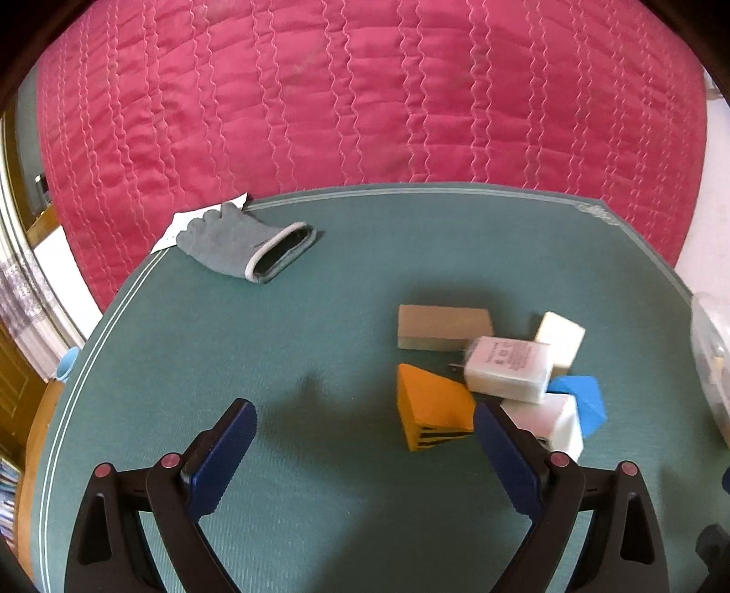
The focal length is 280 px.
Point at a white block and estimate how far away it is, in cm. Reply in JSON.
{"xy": [552, 420], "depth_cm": 10.4}
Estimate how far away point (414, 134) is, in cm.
33.9
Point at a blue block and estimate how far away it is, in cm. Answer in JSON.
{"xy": [584, 402], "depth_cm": 10.7}
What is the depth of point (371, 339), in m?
0.184
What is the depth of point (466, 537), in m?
0.096
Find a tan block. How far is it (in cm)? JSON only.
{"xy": [443, 326], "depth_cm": 16.8}
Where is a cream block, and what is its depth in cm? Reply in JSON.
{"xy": [559, 340], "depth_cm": 14.5}
